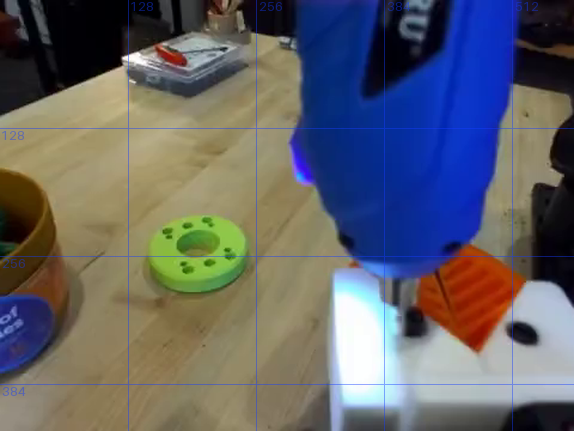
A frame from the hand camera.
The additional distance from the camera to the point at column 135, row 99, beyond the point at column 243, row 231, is 24 centimeters.
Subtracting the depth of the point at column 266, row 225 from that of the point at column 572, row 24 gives 123 centimeters.
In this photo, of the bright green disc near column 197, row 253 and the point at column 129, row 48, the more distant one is the point at column 129, row 48.
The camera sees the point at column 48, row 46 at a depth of 271 centimeters.
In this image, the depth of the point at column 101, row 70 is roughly 247 centimeters.
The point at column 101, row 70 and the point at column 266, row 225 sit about 238 centimeters from each other.
